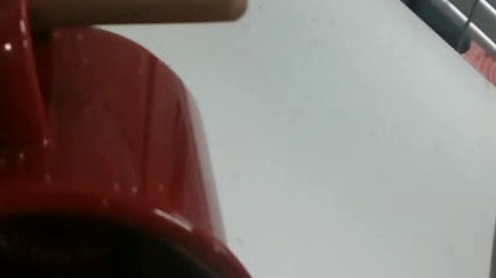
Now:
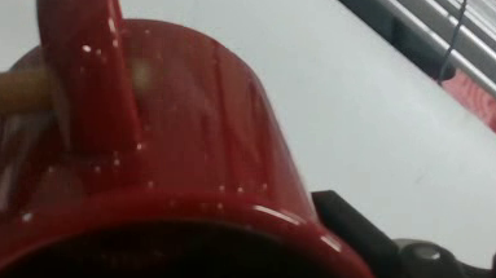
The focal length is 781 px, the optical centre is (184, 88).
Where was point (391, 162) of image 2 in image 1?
[409, 129]
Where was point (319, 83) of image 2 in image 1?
[339, 47]
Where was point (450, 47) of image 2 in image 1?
[468, 19]
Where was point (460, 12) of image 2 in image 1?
out of view
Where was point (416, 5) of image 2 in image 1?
out of view
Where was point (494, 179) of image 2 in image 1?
out of view
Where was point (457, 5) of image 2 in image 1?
out of view
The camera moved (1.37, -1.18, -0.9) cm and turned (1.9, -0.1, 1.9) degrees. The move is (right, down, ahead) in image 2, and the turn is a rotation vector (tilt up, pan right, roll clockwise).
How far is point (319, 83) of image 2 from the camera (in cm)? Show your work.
Match in image 1: (339, 47)
Lens distortion: small
Without the rotation = (339, 47) rotated by (-1.9, 0.1, -1.9) degrees = (339, 68)
Parallax in x = 339 - 319 = 20 px
Pixels from centre = 339 - 184 = 155 px
Depth = (focal length * move right - pixels from centre * move ahead) / parallax = (781 * 1.37 - 155 * (-0.9)) / 20 = (1069.97 - (-139.5)) / 20 = 1209.47 / 20 = 60.5 cm
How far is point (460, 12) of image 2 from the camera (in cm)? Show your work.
Match in image 1: out of view, so can't triangulate
Depth by eye ≈ 81.9 cm
